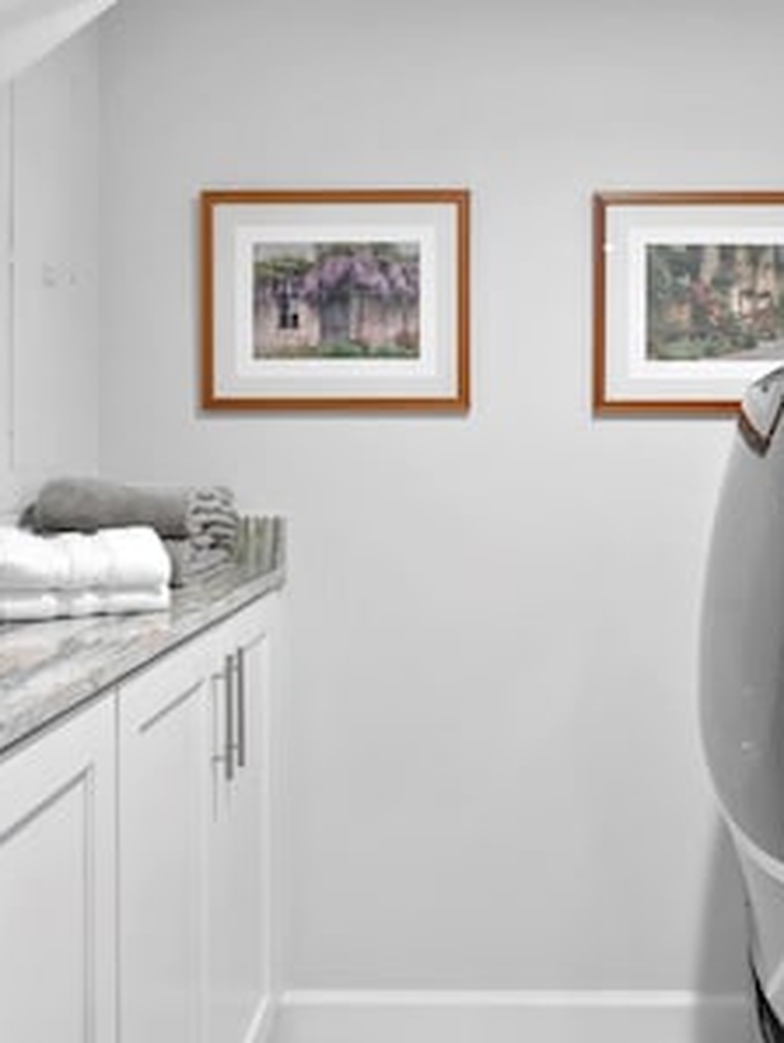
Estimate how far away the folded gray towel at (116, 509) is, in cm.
249.0
